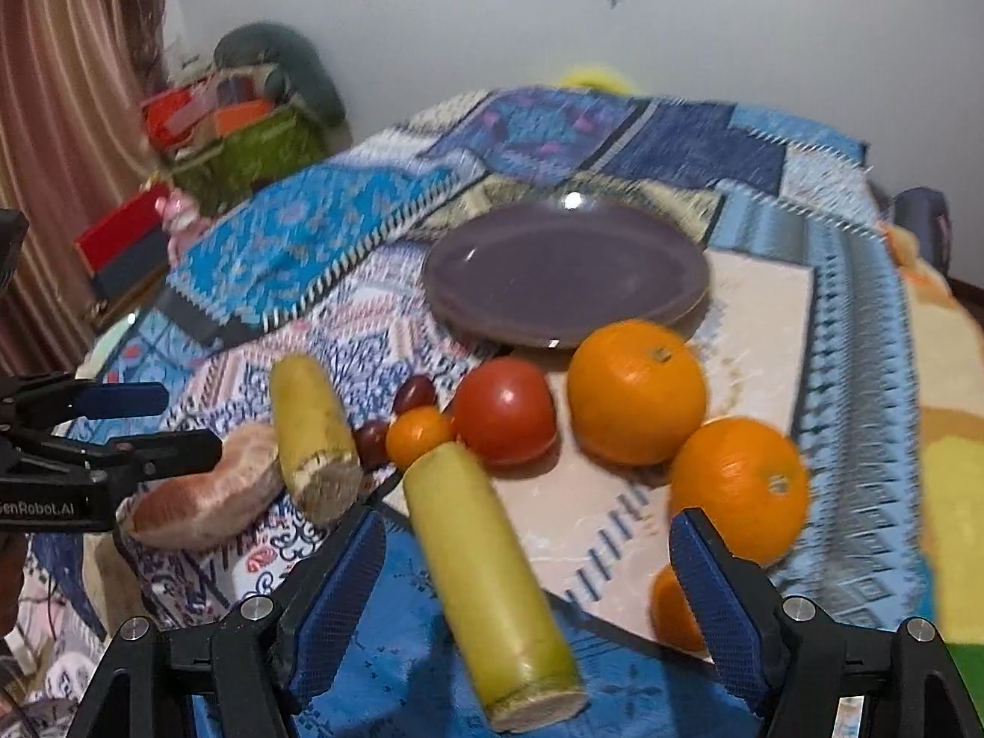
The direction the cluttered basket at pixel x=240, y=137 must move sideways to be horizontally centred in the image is right.
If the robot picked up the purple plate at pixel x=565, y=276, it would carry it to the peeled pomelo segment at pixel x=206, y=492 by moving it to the left in the frame.
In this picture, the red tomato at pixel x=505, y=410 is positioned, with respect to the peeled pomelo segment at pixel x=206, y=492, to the right.
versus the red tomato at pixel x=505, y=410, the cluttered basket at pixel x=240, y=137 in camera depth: farther
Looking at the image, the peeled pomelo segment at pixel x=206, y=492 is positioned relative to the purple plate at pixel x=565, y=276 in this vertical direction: down.
